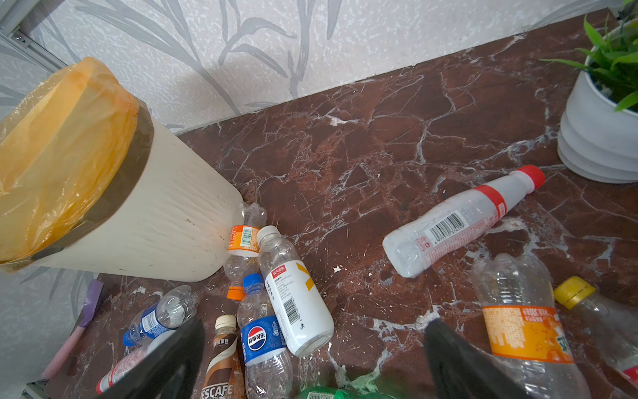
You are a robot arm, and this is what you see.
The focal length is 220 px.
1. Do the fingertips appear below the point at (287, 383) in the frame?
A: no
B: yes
A
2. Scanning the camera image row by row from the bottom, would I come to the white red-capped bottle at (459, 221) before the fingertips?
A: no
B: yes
A
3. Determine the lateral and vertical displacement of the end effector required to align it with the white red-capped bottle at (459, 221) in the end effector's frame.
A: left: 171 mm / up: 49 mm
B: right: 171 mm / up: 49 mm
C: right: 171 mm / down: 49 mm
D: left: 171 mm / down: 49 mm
C
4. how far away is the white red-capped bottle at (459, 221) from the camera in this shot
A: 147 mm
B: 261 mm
B
